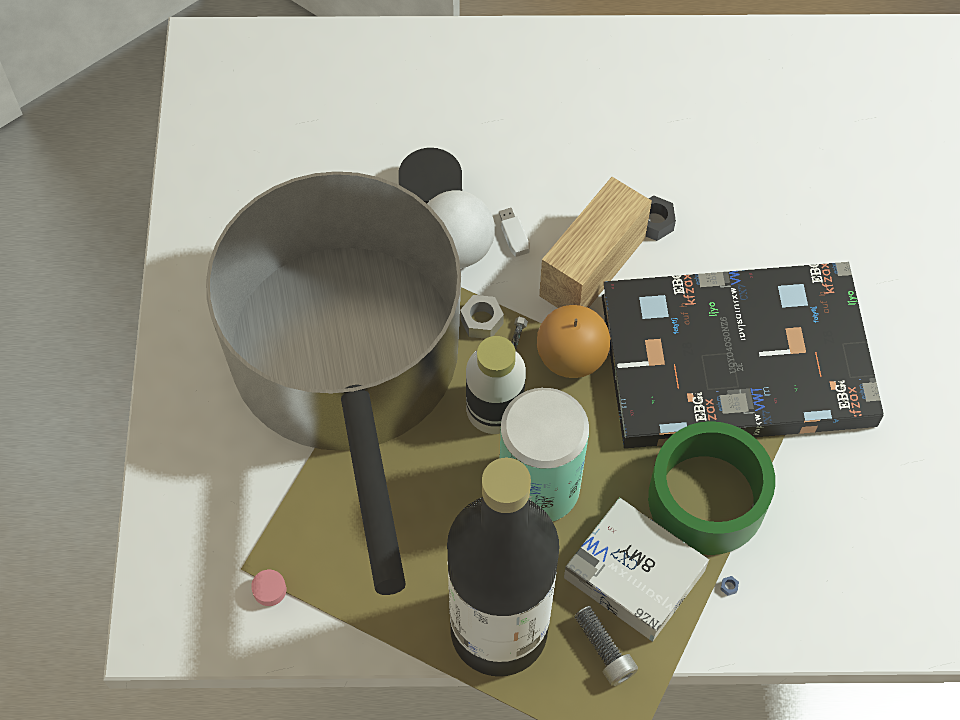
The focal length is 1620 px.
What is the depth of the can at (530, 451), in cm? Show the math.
Physical span ≈ 6.3 cm
Opposite edges: (500, 446), (584, 460)
Span in pixels = sqrt((584 - 500)^2 + (460 - 446)^2) = 85 px
Distance = focal length * physical span / span in pixels = 1620 * 6.3 / 85 = 120.1 cm
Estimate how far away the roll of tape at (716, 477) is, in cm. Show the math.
Physical span ≈ 10.1 cm
Opposite edges: (677, 537), (747, 432)
Span in pixels = sqrt((747 - 677)^2 + (537 - 432)^2) = 126 px
Distance = focal length * physical span / span in pixels = 1620 * 10.1 / 126 = 129.9 cm
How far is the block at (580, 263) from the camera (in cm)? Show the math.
Physical span ≈ 11.9 cm
Opposite edges: (549, 302), (638, 193)
Span in pixels = sqrt((638 - 549)^2 + (302 - 193)^2) = 141 px
Distance = focal length * physical span / span in pixels = 1620 * 11.9 / 141 = 136.7 cm
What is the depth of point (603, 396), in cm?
134.9
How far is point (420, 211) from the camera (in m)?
1.309
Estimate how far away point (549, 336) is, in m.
1.319
